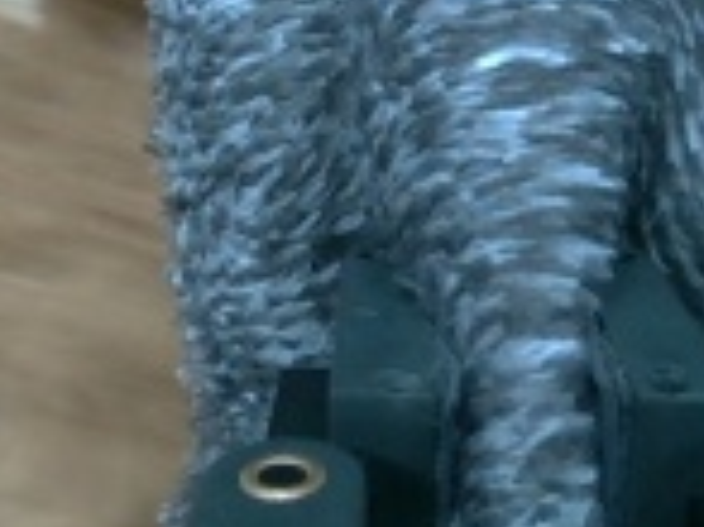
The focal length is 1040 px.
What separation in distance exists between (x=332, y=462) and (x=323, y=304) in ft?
0.095

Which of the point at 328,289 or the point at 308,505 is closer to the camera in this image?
the point at 308,505

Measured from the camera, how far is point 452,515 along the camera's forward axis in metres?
0.083

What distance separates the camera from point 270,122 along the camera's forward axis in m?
0.099

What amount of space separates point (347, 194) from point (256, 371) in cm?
2.0

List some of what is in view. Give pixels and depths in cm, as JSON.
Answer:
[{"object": "cloth", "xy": [581, 31], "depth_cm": 9.0}]

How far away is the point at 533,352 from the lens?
0.276ft

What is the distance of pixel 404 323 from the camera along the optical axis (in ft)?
0.285

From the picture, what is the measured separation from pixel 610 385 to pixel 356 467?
2.1 centimetres

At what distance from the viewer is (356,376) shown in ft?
0.260

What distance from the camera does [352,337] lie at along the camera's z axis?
84mm

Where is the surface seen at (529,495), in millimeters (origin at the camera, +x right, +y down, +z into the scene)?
(14, 18, 81)

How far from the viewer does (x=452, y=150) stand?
0.089m

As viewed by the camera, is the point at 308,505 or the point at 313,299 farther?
the point at 313,299

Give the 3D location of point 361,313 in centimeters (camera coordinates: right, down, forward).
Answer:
(0.1, 0.4, 8.8)

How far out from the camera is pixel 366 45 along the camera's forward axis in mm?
94

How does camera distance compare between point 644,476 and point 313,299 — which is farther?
point 313,299
